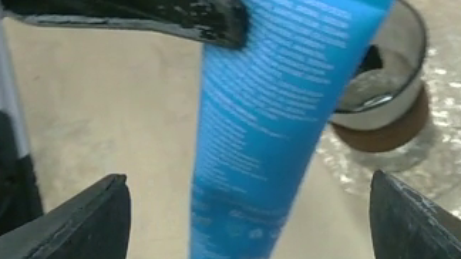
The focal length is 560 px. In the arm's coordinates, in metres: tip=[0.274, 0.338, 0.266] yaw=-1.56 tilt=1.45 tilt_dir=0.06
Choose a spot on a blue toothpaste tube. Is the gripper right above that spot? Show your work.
Blue toothpaste tube: at (272, 93)
Going straight down, the gripper lands at: (267, 204)
Offset right in the image ≈ 0.015 m
Offset up in the image ≈ 0.013 m
Image right, in the arm's axes = (cos(yaw), sin(yaw)) = (cos(-1.56), sin(-1.56)) = (0.011, -1.000)
Image up, in the arm's axes = (-sin(yaw), cos(yaw)) = (1.000, 0.011)
Move = offset right * image right + offset up * image up = 0.015 * (0.011, -1.000) + 0.013 * (1.000, 0.011) = (0.013, -0.015) m
New position = tip + move = (0.274, 0.338) + (0.013, -0.015) = (0.287, 0.323) m
Distance to move = sqrt(0.013^2 + (-0.015)^2) = 0.01985 m
Lined up (within 0.02 m)? 0.01985 < 0.02, so yes
